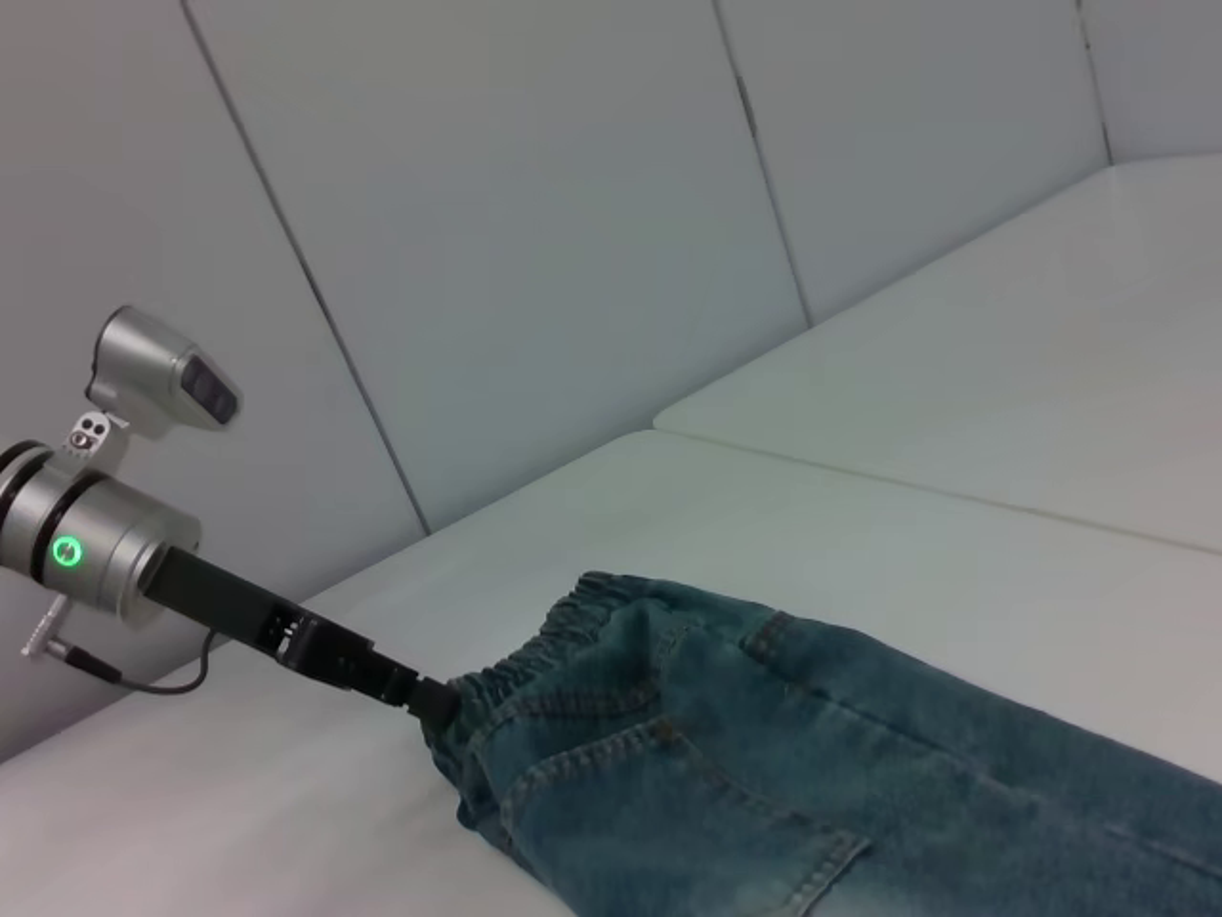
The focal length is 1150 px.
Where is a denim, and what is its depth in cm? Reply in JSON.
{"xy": [694, 753], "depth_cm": 49.5}
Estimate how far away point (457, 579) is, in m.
0.77
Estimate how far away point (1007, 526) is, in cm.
58.4
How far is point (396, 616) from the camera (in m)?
0.75
